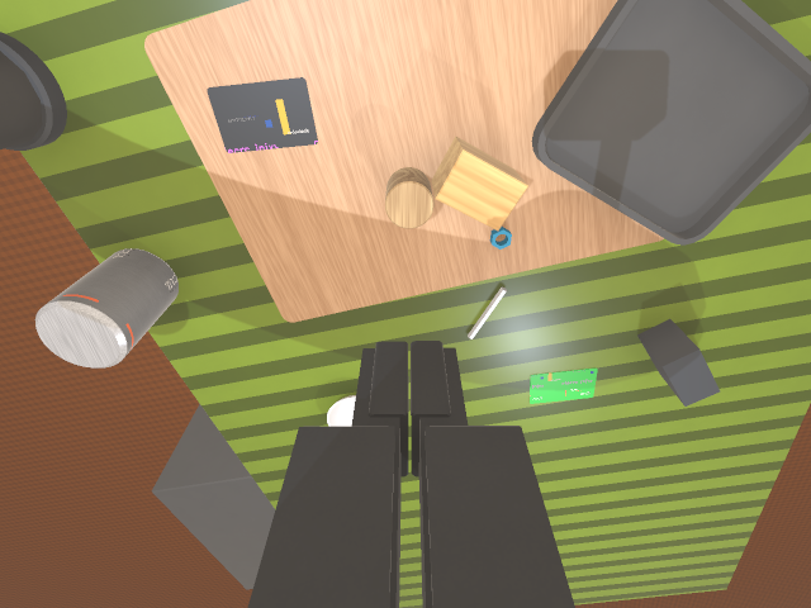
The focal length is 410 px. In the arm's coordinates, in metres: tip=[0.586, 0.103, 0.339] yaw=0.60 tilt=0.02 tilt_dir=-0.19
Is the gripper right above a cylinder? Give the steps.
Cylinder: pixel (408, 198)
Where the gripper would land: (404, 148)
Gap right in the image ~ 0.003 m
Gap up in the image ~ -0.031 m
Image right, in the arm's axes = (cos(yaw), sin(yaw)) = (cos(0.60), sin(0.60)) = (0.825, 0.565)
Image up, in the arm's axes = (-sin(yaw), cos(yaw)) = (-0.565, 0.825)
Move = gap right * image right + gap up * image up = 0.003 * (0.825, 0.565) + (-0.031) * (-0.565, 0.825) = (0.020, -0.024) m
Target = tip + move = (0.586, 0.103) + (0.020, -0.024) = (0.606, 0.079) m
Distance to move = sqrt(0.020**2 + (-0.024)**2) = 0.031 m
Lined up (within 0.02 m)? 0.031 >= 0.02, so no
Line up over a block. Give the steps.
Block: pixel (477, 184)
Where the gripper would land: (404, 148)
Gap right in the image ~ 0.060 m
Gap up in the image ~ -0.017 m
Image right, in the arm's axes = (cos(yaw), sin(yaw)) = (cos(0.60), sin(0.60)) = (0.825, 0.565)
Image up, in the arm's axes = (-sin(yaw), cos(yaw)) = (-0.565, 0.825)
Move = gap right * image right + gap up * image up = 0.060 * (0.825, 0.565) + (-0.017) * (-0.565, 0.825) = (0.059, 0.020) m
Target = tip + move = (0.586, 0.103) + (0.059, 0.020) = (0.645, 0.123) m
Distance to move = sqrt(0.059**2 + 0.020**2) = 0.062 m
Lined up to begin with (within 0.02 m)? 0.062 >= 0.02, so no
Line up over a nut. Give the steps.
Nut: pixel (504, 241)
Where the gripper would land: (404, 148)
Gap right in the image ~ 0.103 m
Gap up in the image ~ -0.092 m
Image right, in the arm's axes = (cos(yaw), sin(yaw)) = (cos(0.60), sin(0.60)) = (0.825, 0.565)
Image up, in the arm's axes = (-sin(yaw), cos(yaw)) = (-0.565, 0.825)
Move = gap right * image right + gap up * image up = 0.103 * (0.825, 0.565) + (-0.092) * (-0.565, 0.825) = (0.137, -0.018) m
Target = tip + move = (0.586, 0.103) + (0.137, -0.018) = (0.723, 0.085) m
Distance to move = sqrt(0.137**2 + (-0.018)**2) = 0.138 m
Lined up to begin with (within 0.02 m)? 0.138 >= 0.02, so no
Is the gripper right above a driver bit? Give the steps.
Driver bit: pixel (487, 312)
Where the gripper would land: (404, 148)
Gap right in the image ~ 0.093 m
Gap up in the image ~ -0.180 m
Image right, in the arm's axes = (cos(yaw), sin(yaw)) = (cos(0.60), sin(0.60)) = (0.825, 0.565)
Image up, in the arm's axes = (-sin(yaw), cos(yaw)) = (-0.565, 0.825)
Move = gap right * image right + gap up * image up = 0.093 * (0.825, 0.565) + (-0.180) * (-0.565, 0.825) = (0.178, -0.096) m
Target = tip + move = (0.586, 0.103) + (0.178, -0.096) = (0.764, 0.007) m
Distance to move = sqrt(0.178**2 + (-0.096)**2) = 0.202 m
Lined up (within 0.02 m)? 0.202 >= 0.02, so no
